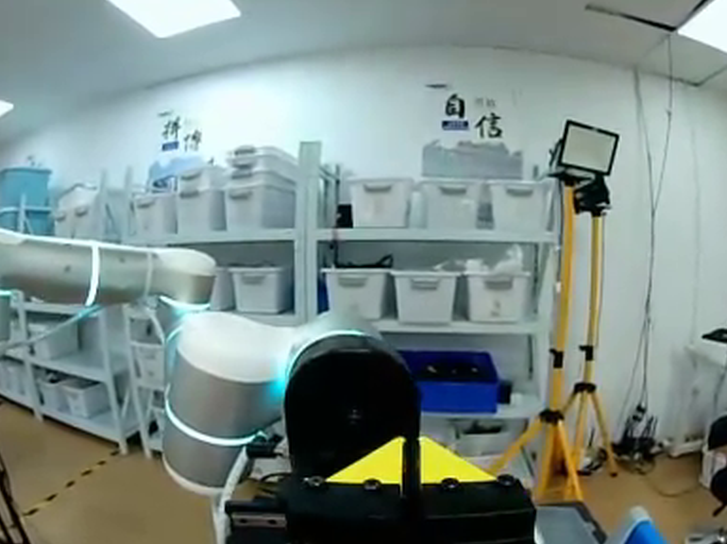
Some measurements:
Operator: Say which is more distant from the camera: the surface at column 182, row 70 or the surface at column 473, row 33.
Robot: the surface at column 182, row 70
Operator: How far into the scene is the surface at column 471, row 70, counting from the camera? Roughly is fine. Write numbers in words.
Robot: two hundred twenty-three centimetres
Operator: distance from camera to the surface at column 176, row 102? Roughly is fine. Write numbers in words.
Robot: two hundred fifty-nine centimetres
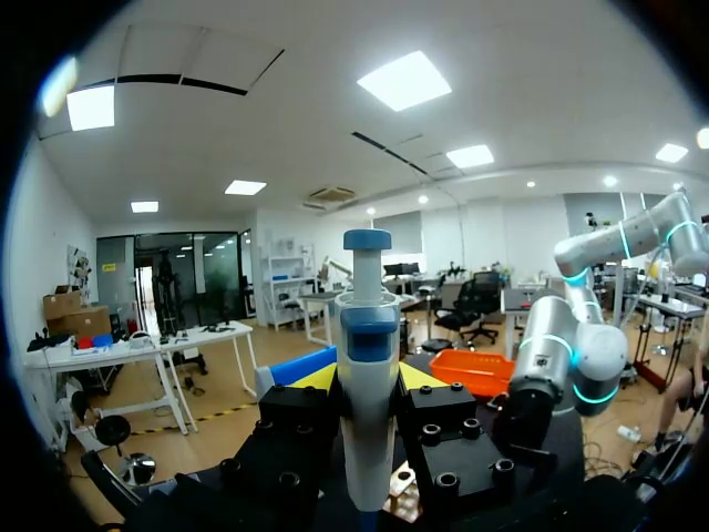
Operator: Say which is more distant from the camera: the surface at column 307, row 276 or the surface at column 470, row 155.
Robot: the surface at column 307, row 276
Operator: How far into the scene is the surface at column 216, row 389, counting from the camera? Roughly is fine. Write numbers in words.
Robot: one hundred ninety-two centimetres
Operator: distance from camera to the surface at column 192, row 292? Roughly is fine. Write numbers in words.
Robot: four hundred forty-six centimetres
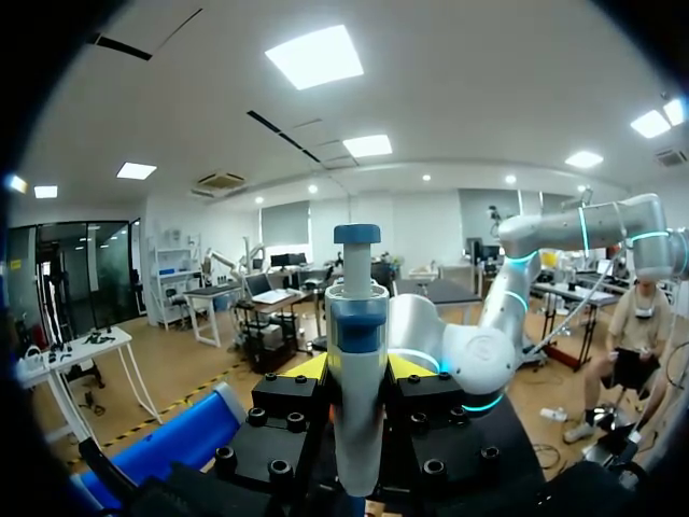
Operator: Say which is more distant from the camera: the surface at column 394, row 83 or the surface at column 370, row 139.
Robot: the surface at column 370, row 139
Operator: How far into the scene is the surface at column 240, row 358, counting from the camera? Roughly is fine. Write numbers in words.
Robot: two hundred thirty-two centimetres
Operator: distance from camera to the surface at column 249, row 156? Roughly is fine. Write numbers in words.
Robot: two hundred seventy-five centimetres
